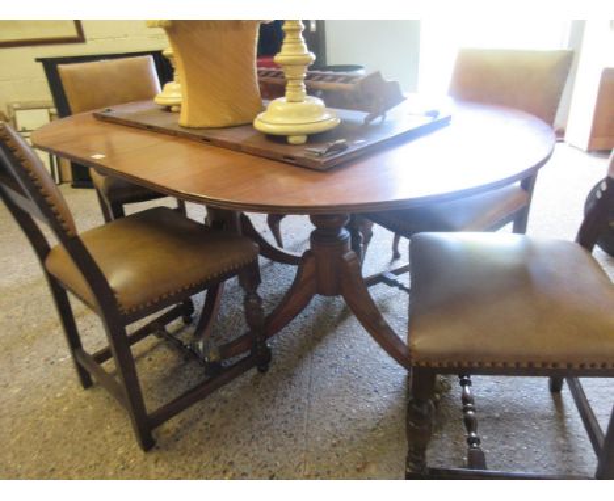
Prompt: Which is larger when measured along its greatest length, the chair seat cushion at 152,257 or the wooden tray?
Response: the wooden tray

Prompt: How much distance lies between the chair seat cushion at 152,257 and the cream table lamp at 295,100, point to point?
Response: 0.50 meters

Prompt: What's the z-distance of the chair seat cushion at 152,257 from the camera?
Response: 1.60 meters

